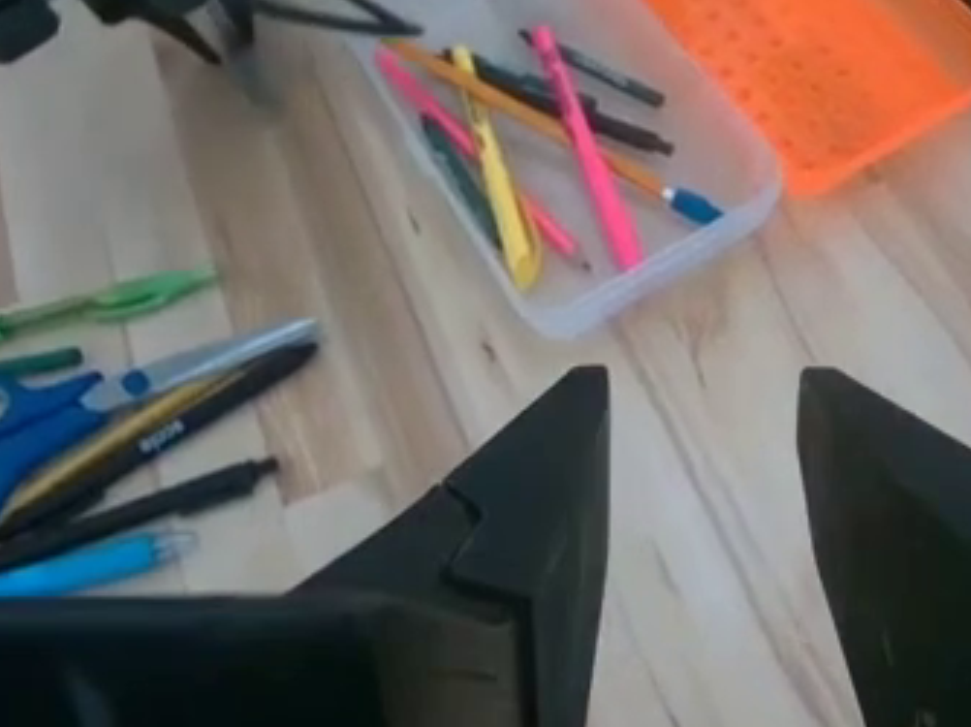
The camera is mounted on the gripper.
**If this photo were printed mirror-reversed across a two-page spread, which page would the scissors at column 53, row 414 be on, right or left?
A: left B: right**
B

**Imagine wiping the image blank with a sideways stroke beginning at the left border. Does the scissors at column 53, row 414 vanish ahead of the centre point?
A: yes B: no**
A

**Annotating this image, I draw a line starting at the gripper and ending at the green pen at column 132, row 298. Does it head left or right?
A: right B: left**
B

